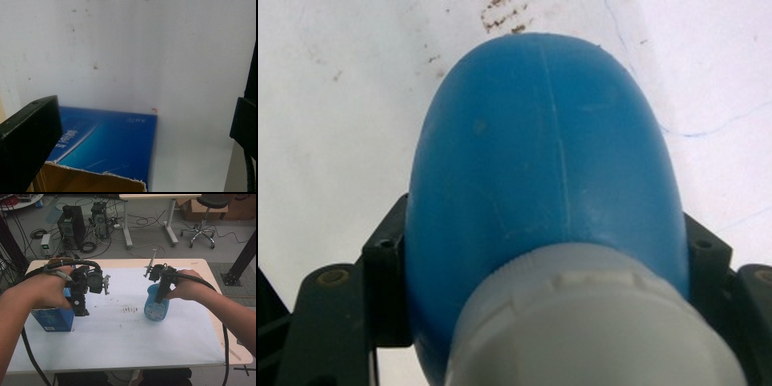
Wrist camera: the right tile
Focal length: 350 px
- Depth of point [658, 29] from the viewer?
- 23.1 cm.
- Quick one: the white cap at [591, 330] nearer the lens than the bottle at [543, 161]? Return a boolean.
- true
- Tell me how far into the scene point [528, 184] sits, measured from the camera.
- 7.0 cm or so.
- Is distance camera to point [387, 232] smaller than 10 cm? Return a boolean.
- true
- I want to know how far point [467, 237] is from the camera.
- Somewhere near 6.9 cm.
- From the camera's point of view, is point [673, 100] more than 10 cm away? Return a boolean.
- true
